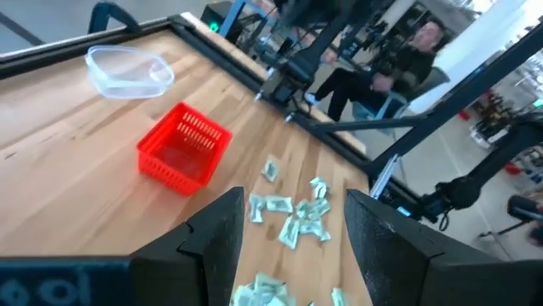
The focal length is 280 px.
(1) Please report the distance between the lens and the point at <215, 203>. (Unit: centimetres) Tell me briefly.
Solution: 9.1 centimetres or so.
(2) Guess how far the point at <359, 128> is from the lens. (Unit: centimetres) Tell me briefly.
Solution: 78.5 centimetres.
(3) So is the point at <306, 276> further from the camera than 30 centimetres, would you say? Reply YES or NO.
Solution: YES.
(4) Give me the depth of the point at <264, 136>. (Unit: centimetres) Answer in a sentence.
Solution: It's about 66.0 centimetres away.
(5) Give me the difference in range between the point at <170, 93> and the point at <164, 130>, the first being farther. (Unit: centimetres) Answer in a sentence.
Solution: The point at <170, 93> is 10.0 centimetres farther back.
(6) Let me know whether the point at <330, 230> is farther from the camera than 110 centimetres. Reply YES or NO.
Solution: NO.
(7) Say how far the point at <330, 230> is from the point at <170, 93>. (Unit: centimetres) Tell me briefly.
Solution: Best guess: 44.1 centimetres.
